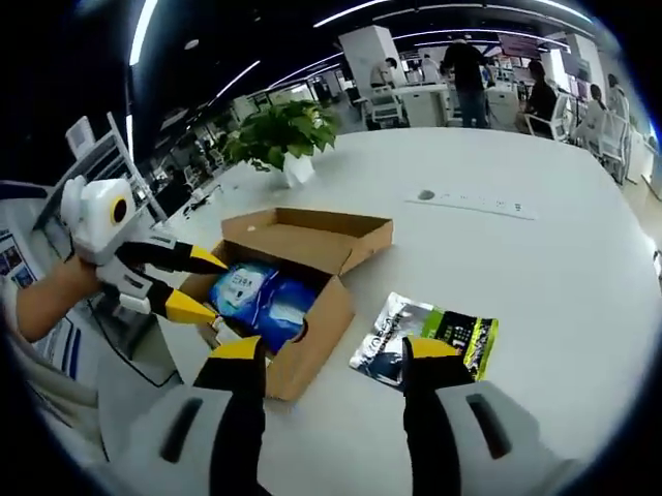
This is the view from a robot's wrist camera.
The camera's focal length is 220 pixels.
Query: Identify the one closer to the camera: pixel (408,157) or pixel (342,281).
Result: pixel (342,281)
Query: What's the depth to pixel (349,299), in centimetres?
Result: 26.9
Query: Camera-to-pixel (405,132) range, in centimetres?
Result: 83.6
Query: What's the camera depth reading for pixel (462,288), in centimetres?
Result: 26.0
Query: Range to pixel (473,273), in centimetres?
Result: 27.0
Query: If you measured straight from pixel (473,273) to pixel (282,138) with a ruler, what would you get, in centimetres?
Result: 59.3
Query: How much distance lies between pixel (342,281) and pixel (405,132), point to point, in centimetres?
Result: 79.9
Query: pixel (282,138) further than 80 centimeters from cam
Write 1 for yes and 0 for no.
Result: 0
